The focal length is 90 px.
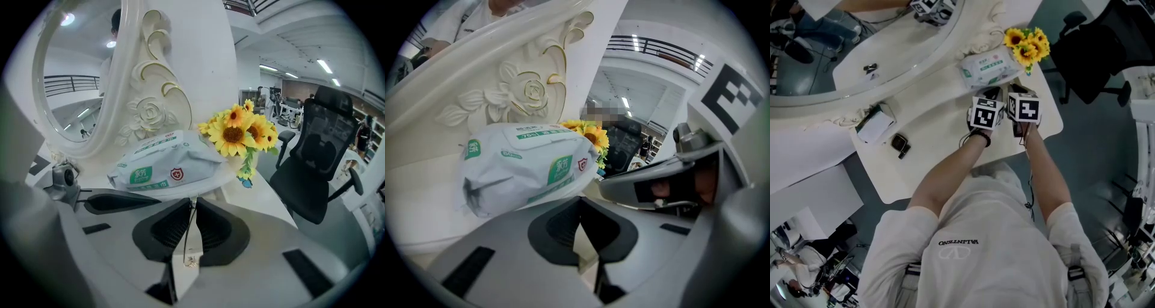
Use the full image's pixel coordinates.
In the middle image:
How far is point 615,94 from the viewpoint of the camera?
11.038 ft

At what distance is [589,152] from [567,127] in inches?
5.63

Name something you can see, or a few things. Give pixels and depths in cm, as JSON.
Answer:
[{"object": "wipes pack", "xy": [530, 163], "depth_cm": 6.3}]

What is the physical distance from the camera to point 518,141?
3.04 inches

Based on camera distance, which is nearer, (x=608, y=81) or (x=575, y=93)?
(x=575, y=93)

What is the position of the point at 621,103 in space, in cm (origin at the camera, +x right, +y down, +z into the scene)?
(194.3, -234.6, 366.6)

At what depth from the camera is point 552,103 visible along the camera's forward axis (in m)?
0.167

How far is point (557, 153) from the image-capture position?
8.5cm

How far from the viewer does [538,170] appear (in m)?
0.064

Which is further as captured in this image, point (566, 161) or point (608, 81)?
point (608, 81)

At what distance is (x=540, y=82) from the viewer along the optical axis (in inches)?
4.50

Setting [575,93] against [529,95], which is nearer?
[529,95]

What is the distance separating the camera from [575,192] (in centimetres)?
12.0

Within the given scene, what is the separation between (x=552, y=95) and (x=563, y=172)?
0.155 meters

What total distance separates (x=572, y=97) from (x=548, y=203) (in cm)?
27.8

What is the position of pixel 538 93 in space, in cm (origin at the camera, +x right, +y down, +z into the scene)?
(-6.3, -9.5, 11.9)

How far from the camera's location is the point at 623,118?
1.067m
